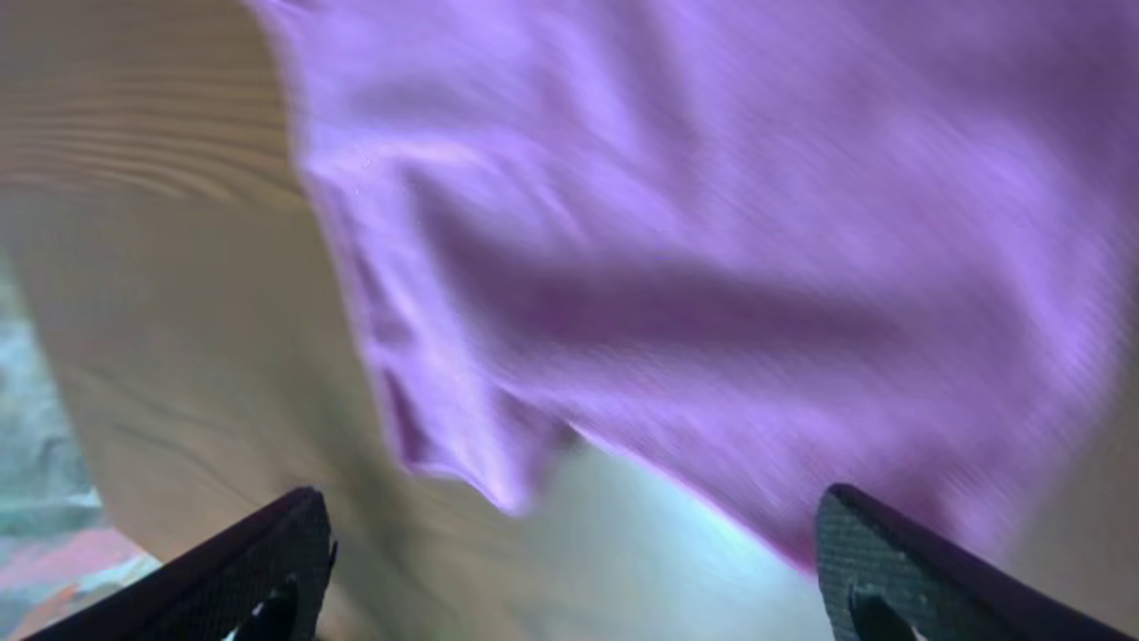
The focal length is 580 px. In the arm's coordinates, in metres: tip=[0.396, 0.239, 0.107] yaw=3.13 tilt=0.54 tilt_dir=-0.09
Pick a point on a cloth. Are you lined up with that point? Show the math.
Cloth: pixel (730, 228)
Spot straight below the gripper: (752, 309)
Offset right in the picture: about -0.010 m
Offset up in the picture: about 0.025 m
Picture right, in the arm's axes = (cos(yaw), sin(yaw)) = (cos(3.13), sin(3.13)) = (-1.000, 0.012)
Picture up, in the arm's axes = (-sin(yaw), cos(yaw)) = (-0.012, -1.000)
Move = offset right * picture right + offset up * picture up = -0.010 * (-1.000, 0.012) + 0.025 * (-0.012, -1.000) = (0.010, -0.025) m
Goal = tip + move = (0.396, 0.239) + (0.010, -0.025) = (0.406, 0.214) m
Distance to move = sqrt(0.010^2 + (-0.025)^2) = 0.027 m
Lined up (within 0.02 m)? 0.027 >= 0.02, so no
